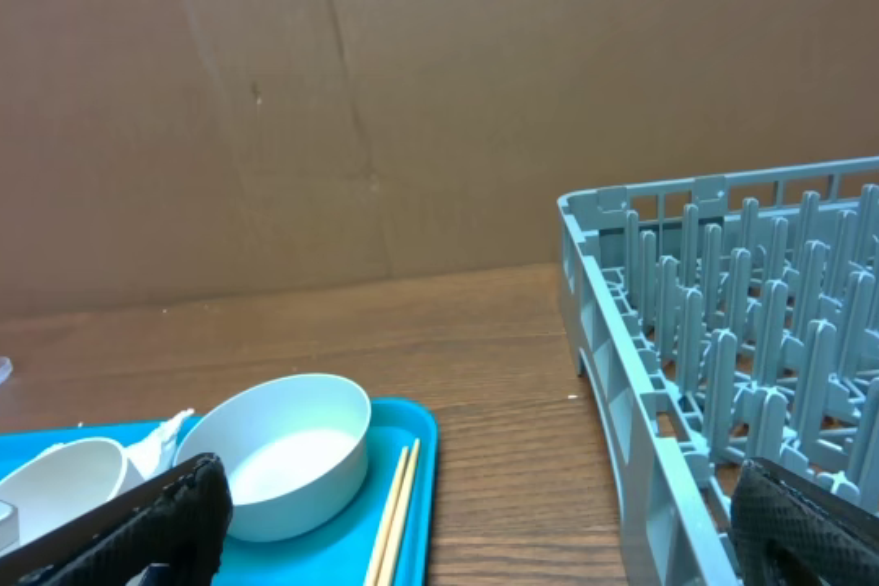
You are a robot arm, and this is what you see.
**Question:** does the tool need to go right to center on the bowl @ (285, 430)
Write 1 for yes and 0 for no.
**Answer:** 0

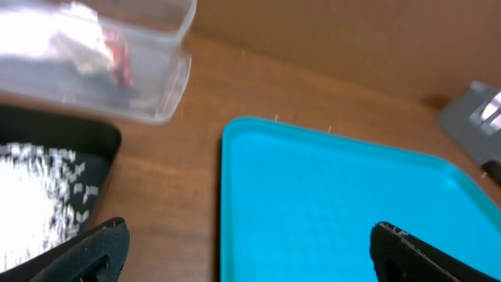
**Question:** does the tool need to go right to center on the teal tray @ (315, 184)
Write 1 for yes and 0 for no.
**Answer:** 1

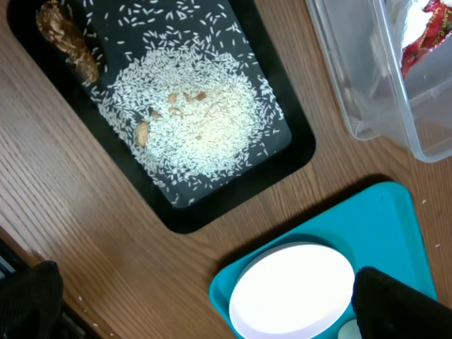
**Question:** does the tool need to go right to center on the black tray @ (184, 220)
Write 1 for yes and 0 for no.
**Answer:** 0

